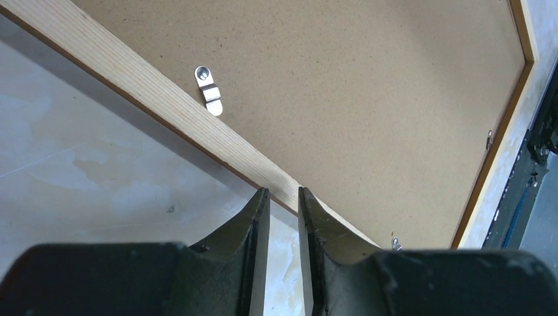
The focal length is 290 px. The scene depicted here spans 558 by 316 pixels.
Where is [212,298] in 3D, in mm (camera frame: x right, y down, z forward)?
(-13, 26, 53)

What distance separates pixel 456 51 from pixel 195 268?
300 millimetres

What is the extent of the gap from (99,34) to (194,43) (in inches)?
1.47

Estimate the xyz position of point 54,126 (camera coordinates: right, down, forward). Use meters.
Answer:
(-0.092, -0.013, 0.113)

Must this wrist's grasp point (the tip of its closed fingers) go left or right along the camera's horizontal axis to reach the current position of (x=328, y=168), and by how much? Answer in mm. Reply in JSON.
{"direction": "right", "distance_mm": 29}

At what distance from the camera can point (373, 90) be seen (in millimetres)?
203

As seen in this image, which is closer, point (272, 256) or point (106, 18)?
point (106, 18)

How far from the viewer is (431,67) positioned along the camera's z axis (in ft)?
0.79

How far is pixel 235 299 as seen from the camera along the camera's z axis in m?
0.07

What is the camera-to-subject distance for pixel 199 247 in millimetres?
77

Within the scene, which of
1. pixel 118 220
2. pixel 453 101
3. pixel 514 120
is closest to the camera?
pixel 118 220

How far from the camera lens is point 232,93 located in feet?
0.46

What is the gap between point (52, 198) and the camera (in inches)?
4.54

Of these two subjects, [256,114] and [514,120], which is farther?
[514,120]

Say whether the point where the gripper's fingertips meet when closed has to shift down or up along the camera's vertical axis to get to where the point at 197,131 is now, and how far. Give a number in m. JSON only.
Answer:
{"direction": "up", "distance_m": 0.031}

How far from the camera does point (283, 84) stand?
0.517 ft

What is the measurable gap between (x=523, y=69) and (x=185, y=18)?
1.385 feet

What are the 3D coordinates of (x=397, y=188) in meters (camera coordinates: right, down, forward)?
(0.094, 0.025, 0.234)

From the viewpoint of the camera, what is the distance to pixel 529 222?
46.9 cm

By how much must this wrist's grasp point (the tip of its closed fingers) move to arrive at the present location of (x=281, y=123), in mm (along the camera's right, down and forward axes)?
(-1, -39, 10)

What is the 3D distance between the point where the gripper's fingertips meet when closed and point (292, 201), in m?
0.02

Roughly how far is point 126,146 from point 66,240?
4.6cm

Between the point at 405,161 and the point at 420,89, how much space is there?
0.06m

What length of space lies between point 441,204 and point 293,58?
219 mm

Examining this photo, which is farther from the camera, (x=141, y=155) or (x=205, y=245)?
(x=141, y=155)

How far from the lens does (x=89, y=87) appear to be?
11.8 centimetres

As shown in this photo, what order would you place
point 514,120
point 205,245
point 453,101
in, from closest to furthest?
point 205,245 → point 453,101 → point 514,120
